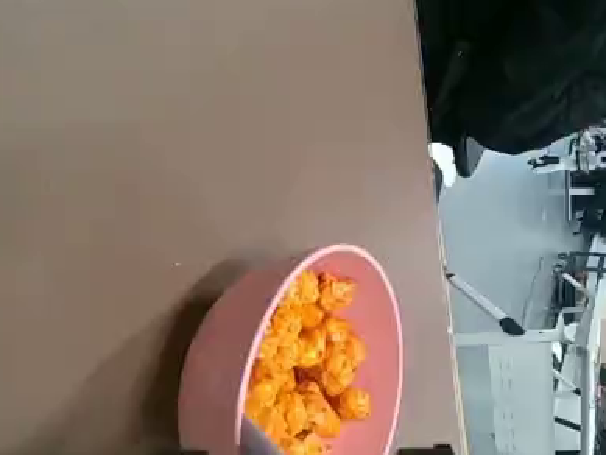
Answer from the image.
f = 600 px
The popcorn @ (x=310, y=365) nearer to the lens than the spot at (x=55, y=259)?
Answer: no
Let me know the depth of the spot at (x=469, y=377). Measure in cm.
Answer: 282 centimeters
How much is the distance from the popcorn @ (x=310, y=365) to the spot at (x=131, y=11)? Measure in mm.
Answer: 167 millimeters
